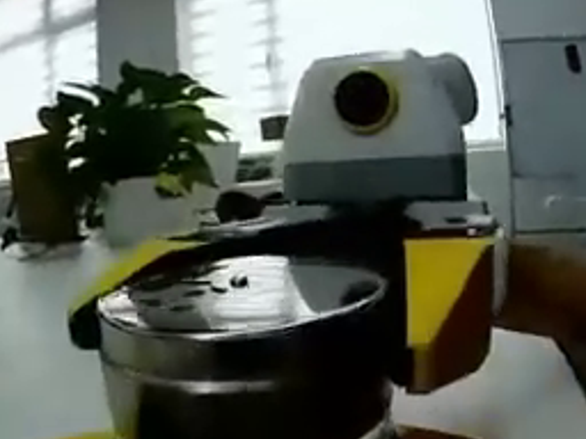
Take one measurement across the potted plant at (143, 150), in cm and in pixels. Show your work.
True span ≈ 31.1 cm
Edge pixels: (72, 177), (218, 123)
Span in pixels = √((218 − 72)² + (177 − 123)²) = 156 px
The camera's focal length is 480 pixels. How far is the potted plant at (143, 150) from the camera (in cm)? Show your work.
Depth = focal length × true span ÷ span in pixels = 480 × 31.1 ÷ 156 = 95.7 cm
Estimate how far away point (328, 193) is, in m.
0.194
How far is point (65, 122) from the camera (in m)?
0.923
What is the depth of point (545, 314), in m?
0.235
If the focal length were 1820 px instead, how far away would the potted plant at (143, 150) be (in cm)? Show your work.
Depth = focal length × true span ÷ span in pixels = 1820 × 31.1 ÷ 156 = 362.8 cm
